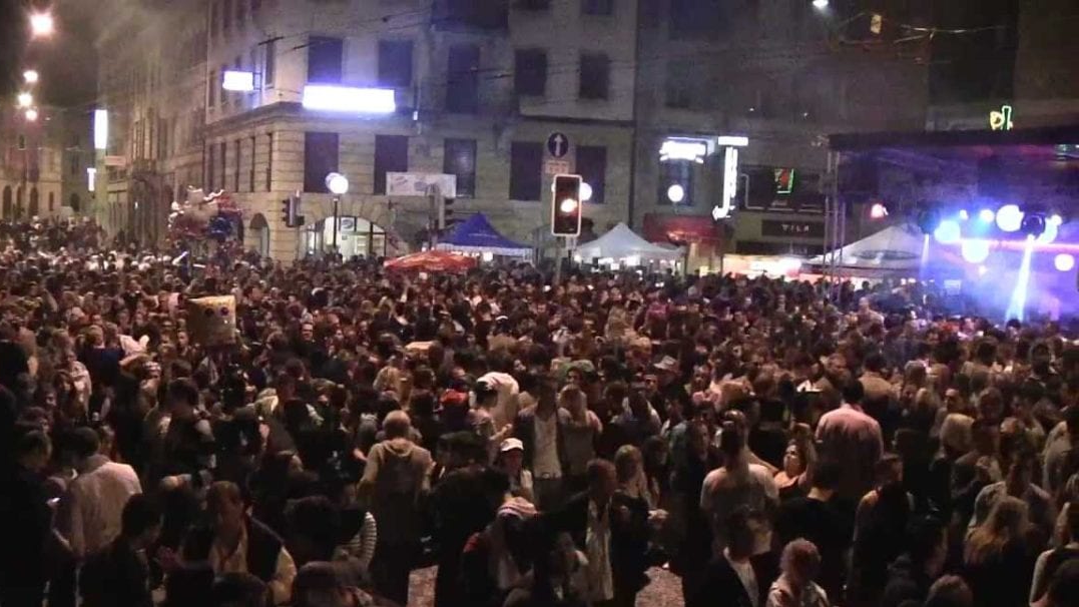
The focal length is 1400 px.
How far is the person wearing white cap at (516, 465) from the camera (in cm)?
776.2
